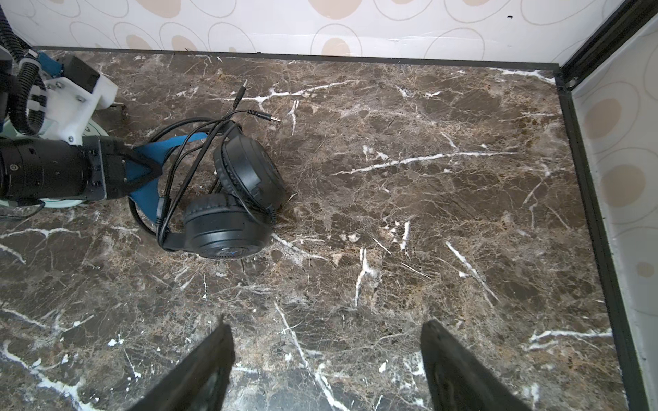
Does the black headset at 224,228 lie closer than 10 centimeters to the tips of the claw?
(A) No (B) Yes
A

